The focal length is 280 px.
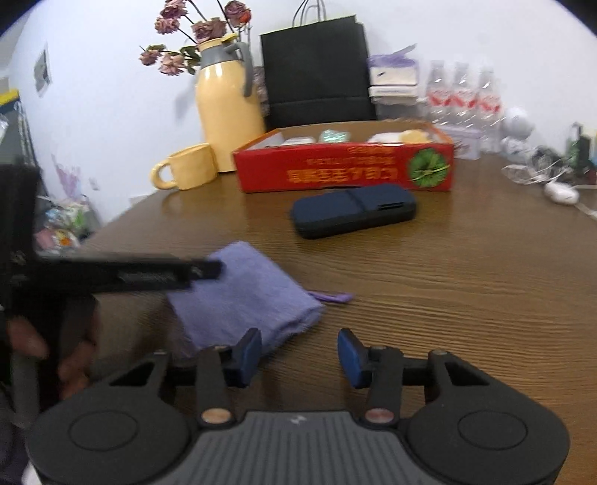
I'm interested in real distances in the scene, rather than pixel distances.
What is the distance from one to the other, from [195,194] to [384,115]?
0.419 metres

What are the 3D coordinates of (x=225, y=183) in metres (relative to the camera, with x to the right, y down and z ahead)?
(-0.141, -0.156, 0.493)

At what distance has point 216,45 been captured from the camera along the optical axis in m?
0.413

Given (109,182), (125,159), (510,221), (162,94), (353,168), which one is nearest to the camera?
(510,221)

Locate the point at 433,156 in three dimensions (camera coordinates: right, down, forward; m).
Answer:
(0.172, -0.144, 0.311)

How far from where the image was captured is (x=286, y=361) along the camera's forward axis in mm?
170

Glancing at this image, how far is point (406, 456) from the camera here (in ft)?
0.137

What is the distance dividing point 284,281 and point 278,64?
0.578 m

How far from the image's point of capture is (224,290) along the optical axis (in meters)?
0.214

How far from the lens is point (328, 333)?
0.599ft

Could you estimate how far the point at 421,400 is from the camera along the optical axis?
0.125 meters

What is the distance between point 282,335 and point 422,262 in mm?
138

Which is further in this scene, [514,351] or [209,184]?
[209,184]

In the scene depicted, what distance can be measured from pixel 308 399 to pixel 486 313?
5.48 inches

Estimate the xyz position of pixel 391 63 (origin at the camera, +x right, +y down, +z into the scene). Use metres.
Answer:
(0.182, -0.407, 0.424)

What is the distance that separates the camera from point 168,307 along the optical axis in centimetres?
22.9

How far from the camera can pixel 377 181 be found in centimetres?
35.7

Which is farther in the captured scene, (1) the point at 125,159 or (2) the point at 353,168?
(1) the point at 125,159

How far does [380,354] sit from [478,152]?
0.566 meters

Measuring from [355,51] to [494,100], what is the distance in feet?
1.086

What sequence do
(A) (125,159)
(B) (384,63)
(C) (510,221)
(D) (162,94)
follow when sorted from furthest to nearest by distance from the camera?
(A) (125,159), (D) (162,94), (B) (384,63), (C) (510,221)

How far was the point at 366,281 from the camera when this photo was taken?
0.219 meters

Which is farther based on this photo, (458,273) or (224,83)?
(224,83)
